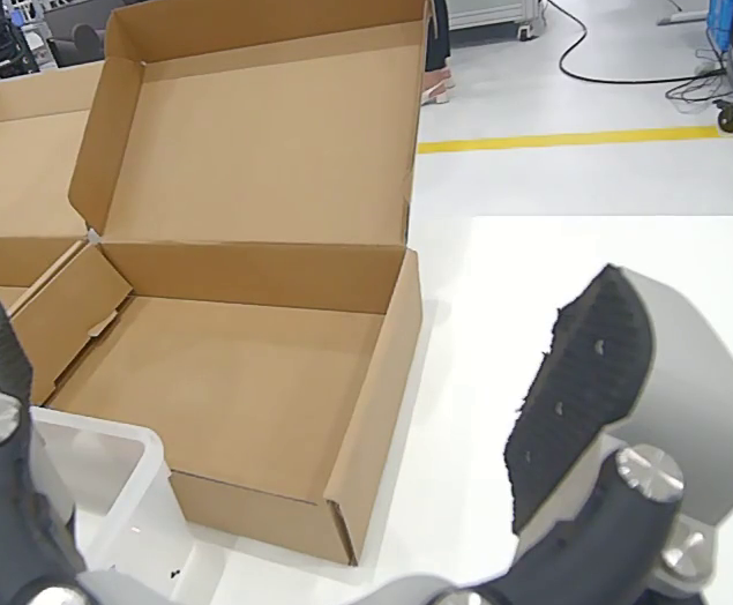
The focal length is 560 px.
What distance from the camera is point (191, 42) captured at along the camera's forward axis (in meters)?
0.518

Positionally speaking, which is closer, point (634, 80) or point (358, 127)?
point (358, 127)

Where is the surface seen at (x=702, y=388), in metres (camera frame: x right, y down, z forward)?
(0.045, 0.012, 0.081)

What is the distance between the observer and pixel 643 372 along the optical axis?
8.3 centimetres

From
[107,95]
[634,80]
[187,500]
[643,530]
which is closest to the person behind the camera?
[643,530]

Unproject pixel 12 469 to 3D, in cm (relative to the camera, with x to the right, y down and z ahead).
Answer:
(-5.2, 2.5, 7.5)

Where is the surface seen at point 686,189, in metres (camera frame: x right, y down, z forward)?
(0.922, -0.329, 1.687)

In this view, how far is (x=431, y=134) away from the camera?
2319mm

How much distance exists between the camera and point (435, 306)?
1.545 feet

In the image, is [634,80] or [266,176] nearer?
[266,176]

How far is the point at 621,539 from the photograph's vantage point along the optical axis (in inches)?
2.89

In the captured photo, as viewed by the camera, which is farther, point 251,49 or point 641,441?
point 251,49

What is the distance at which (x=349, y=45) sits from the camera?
479 millimetres

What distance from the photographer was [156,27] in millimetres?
509

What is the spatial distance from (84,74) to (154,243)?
1.083ft

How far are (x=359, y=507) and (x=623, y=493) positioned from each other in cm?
26.0

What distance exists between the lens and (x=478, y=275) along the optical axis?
49.0 centimetres

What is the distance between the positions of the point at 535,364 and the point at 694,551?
339mm

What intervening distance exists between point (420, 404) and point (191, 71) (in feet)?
1.289

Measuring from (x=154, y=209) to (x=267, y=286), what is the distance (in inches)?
5.32

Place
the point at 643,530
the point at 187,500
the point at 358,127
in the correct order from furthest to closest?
the point at 358,127 → the point at 187,500 → the point at 643,530

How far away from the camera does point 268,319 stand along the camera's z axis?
1.602 ft

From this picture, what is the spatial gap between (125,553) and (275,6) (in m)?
0.449
